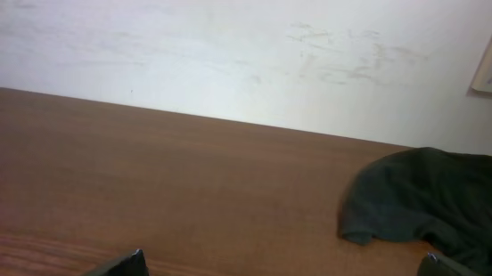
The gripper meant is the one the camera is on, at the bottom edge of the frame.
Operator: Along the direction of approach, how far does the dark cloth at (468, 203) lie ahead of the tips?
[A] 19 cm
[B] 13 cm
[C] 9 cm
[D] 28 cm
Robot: [D] 28 cm
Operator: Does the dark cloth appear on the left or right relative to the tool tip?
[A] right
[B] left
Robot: [A] right
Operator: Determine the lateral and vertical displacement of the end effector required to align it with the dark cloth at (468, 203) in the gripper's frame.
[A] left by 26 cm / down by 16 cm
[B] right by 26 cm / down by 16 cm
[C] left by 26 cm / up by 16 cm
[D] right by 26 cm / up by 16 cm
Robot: [B] right by 26 cm / down by 16 cm
